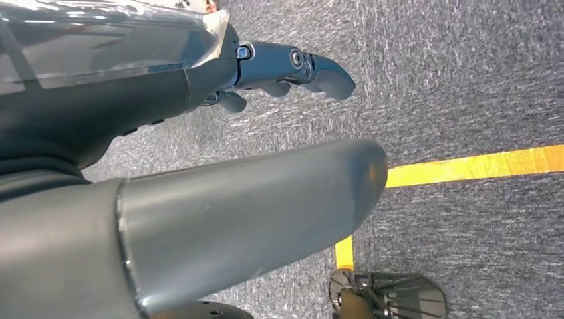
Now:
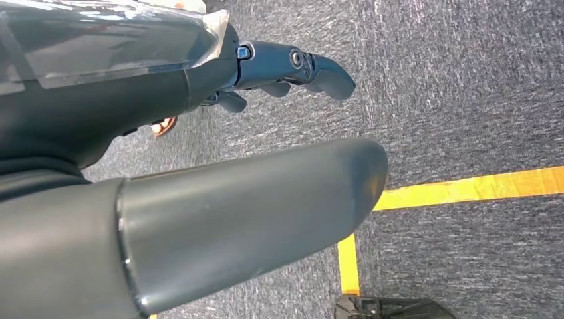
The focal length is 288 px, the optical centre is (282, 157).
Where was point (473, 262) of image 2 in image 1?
[462, 239]
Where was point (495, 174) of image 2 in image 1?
[488, 153]
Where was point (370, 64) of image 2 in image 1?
[370, 44]
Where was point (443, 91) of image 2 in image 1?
[441, 70]
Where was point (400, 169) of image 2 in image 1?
[396, 149]
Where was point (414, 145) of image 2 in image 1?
[410, 125]
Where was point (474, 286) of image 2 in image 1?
[462, 262]
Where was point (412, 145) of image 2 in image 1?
[408, 125]
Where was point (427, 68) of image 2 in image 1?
[427, 47]
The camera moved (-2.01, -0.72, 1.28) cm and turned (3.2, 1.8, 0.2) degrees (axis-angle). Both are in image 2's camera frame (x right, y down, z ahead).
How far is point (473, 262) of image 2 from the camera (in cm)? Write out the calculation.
Same point in image 1: (462, 239)
Lens distortion: small
Corrected for the turn = (462, 239) rotated by (-3.2, -1.8, -0.2) degrees = (453, 254)
Parallax in x = 453 - 473 = -20 px
Pixels from centre = 453 - 282 = 171 px
Depth = (focal length * move right - pixels from centre * move ahead) / parallax = (288 * (-2.01) - 171 * 1.28) / (-20) = (-578.88 - 218.88) / (-20) = -797.76 / (-20) = 39.9 cm
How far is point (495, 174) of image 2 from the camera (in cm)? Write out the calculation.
Same point in image 1: (488, 153)
Lens distortion: small
Corrected for the turn = (488, 153) rotated by (-3.2, -1.8, -0.2) degrees = (475, 168)
Parallax in x = 475 - 495 = -20 px
Pixels from centre = 475 - 282 = 193 px
Depth = (focal length * move right - pixels from centre * move ahead) / parallax = (288 * (-2.01) - 193 * 1.28) / (-20) = (-578.88 - 247.04) / (-20) = -825.92 / (-20) = 41.3 cm
